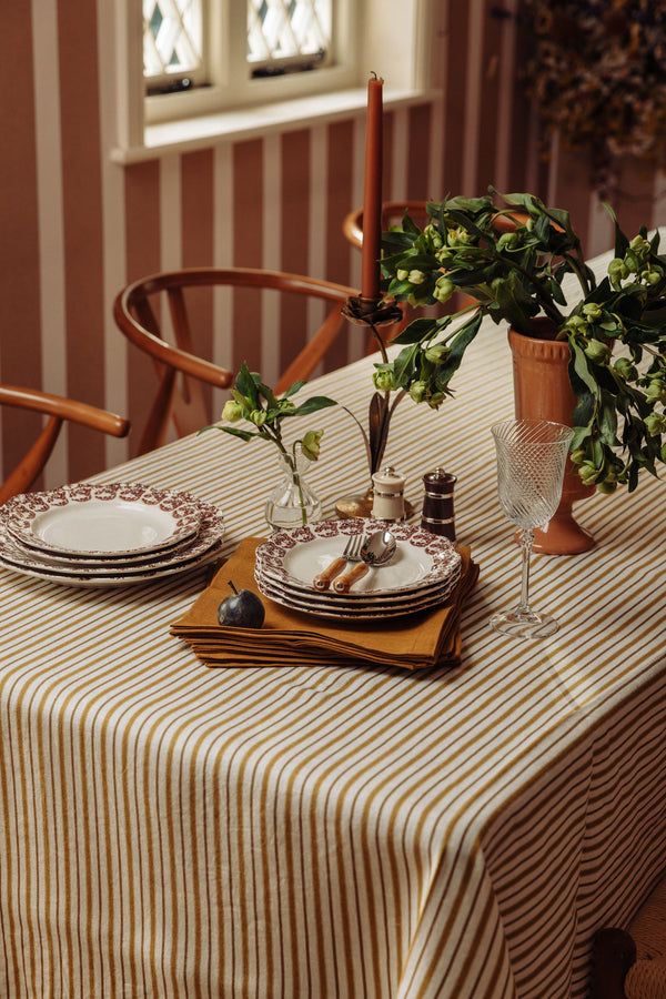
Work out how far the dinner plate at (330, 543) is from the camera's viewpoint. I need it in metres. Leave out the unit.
1.97
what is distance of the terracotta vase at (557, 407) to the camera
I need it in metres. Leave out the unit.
2.03
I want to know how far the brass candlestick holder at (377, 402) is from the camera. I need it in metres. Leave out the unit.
2.09
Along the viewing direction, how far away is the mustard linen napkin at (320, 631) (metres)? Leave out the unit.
1.82
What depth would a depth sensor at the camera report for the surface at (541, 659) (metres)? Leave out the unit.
1.83
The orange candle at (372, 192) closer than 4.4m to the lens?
yes
